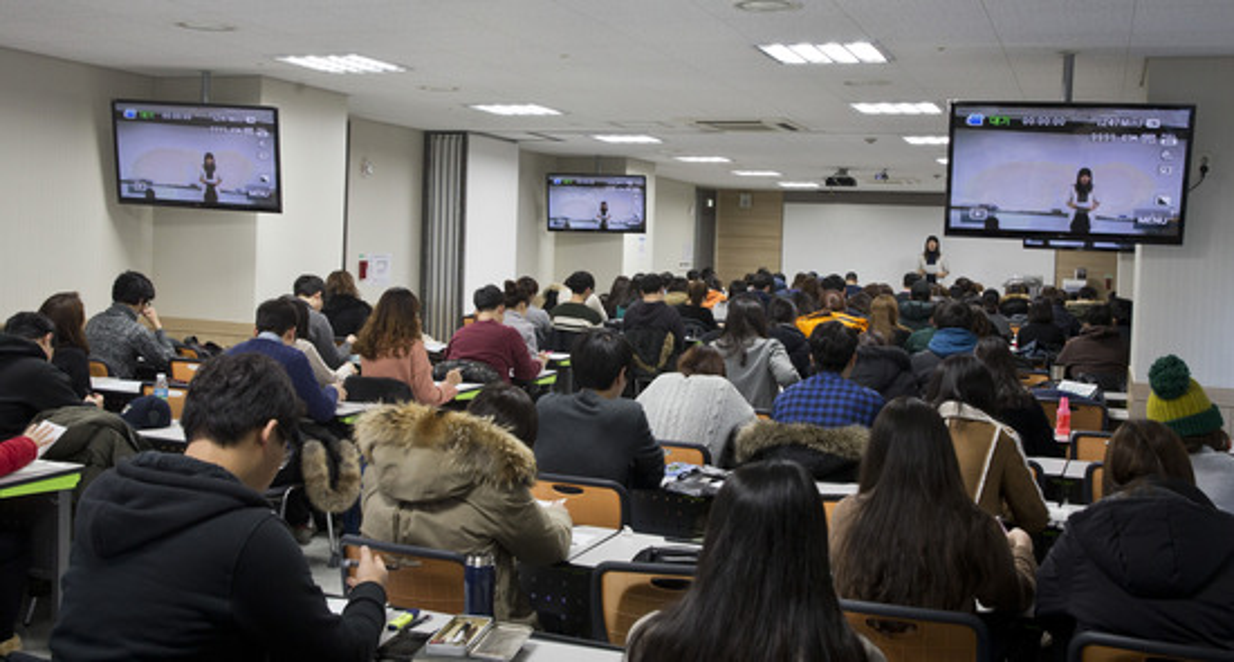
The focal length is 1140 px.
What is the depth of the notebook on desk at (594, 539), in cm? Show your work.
Opposite edges: (568, 558), (619, 529)
True size ≈ 18.1 cm
Size in the image = √((619 - 568)² + (558 - 529)²) = 59 px
Depth = focal length × true size / size in the image = 1140 × 18.1 / 59 = 349.7 cm
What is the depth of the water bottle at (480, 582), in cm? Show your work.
Opposite edges: (480, 554), (480, 616)
True size ≈ 15.3 cm
Size in the image = 616 - 554 = 62 px
Depth = focal length × true size / size in the image = 1140 × 15.3 / 62 = 281.3 cm
